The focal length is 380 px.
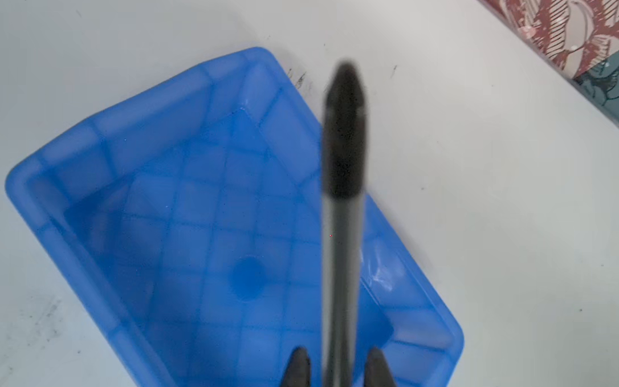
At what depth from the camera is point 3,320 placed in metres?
0.201

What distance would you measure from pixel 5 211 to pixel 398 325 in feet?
0.754

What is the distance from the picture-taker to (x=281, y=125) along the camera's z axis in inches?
9.14

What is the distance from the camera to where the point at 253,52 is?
0.209 m

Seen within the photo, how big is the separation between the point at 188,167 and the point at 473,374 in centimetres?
23.9

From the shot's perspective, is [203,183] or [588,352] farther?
[588,352]

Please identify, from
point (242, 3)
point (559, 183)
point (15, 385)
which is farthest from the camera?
point (559, 183)

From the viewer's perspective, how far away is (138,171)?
0.230 metres

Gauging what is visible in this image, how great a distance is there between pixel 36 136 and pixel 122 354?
132mm

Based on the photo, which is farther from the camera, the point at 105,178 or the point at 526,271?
the point at 526,271

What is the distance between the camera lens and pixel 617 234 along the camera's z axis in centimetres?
37.7

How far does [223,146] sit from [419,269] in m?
0.139

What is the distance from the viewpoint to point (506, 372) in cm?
29.5

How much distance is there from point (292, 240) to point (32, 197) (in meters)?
0.138

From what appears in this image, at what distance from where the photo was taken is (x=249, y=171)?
253mm

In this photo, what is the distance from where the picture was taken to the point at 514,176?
0.344m

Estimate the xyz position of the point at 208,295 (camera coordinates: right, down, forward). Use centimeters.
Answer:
(-5.6, 5.2, 23.1)

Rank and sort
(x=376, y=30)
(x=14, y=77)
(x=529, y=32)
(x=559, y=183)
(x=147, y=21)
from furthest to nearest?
(x=529, y=32) → (x=559, y=183) → (x=376, y=30) → (x=147, y=21) → (x=14, y=77)

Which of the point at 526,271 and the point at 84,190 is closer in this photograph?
the point at 84,190

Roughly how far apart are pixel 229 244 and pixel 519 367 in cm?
23.7

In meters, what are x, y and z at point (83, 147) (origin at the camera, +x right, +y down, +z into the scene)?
(-0.097, -0.020, 0.172)

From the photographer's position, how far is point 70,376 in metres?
0.206

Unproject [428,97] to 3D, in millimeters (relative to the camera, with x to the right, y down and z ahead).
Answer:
(106, -81, 328)
